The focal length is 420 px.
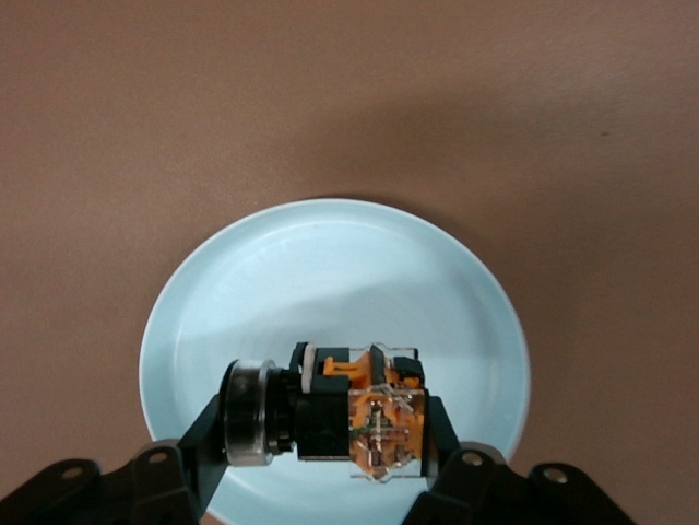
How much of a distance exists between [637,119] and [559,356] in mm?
118

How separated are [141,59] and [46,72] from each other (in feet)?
0.141

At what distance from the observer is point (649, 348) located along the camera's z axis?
216mm

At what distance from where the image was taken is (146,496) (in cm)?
9.0

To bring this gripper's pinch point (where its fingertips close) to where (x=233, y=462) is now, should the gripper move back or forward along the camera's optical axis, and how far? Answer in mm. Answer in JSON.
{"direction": "back", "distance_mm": 31}

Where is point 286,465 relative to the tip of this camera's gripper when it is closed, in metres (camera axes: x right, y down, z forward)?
(-0.025, 0.044, 0.063)

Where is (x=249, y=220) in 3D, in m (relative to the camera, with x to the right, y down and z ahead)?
(-0.044, -0.020, 0.181)

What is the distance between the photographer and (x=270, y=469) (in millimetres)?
227

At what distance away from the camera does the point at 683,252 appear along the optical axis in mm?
205

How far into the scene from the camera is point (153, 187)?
0.198 m

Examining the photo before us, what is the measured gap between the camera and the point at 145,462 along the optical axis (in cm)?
10.9

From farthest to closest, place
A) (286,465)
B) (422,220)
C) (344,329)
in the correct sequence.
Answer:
(286,465)
(344,329)
(422,220)

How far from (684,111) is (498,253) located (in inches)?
4.07

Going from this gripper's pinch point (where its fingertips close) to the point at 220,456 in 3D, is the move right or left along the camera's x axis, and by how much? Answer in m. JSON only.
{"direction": "left", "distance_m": 0.033}

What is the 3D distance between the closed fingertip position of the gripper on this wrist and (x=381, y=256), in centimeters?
7.8

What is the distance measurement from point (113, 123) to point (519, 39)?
186 mm

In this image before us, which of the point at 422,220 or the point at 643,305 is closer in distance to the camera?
the point at 422,220

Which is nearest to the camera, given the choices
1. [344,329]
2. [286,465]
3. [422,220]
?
[422,220]

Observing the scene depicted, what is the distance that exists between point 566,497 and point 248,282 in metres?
0.151

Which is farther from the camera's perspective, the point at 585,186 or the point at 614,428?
the point at 614,428

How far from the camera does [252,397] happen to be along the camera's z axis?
0.133 metres

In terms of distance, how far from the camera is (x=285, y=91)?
189mm

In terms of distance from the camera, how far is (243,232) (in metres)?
0.186

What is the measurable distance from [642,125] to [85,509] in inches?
9.80

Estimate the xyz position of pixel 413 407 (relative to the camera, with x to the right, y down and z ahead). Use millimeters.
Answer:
(19, 43, 130)

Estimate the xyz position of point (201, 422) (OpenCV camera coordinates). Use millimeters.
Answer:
(-48, 49, 133)

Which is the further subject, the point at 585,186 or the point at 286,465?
the point at 286,465
